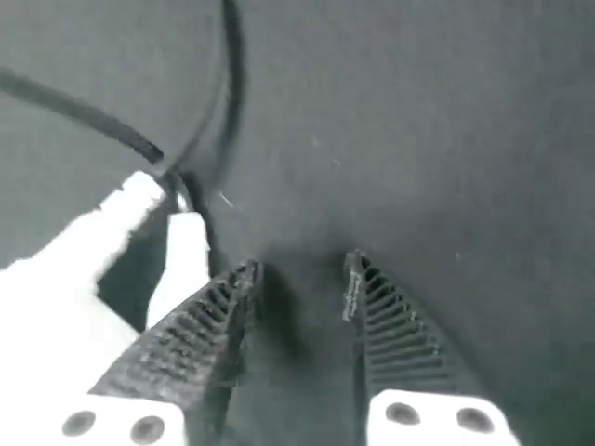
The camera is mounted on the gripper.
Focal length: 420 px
measured depth of the point at (395, 360) (cm) ... 9
the black cloth table at (446, 111) depth estimate (cm) ... 13
the point at (442, 232) range from camera (cm) ... 13
lens-to-point at (561, 281) distance (cm) ... 13
estimated depth of the point at (384, 61) (cm) ... 13
3D distance between the point at (451, 428) and the black cloth table at (446, 111) (cm) ... 9
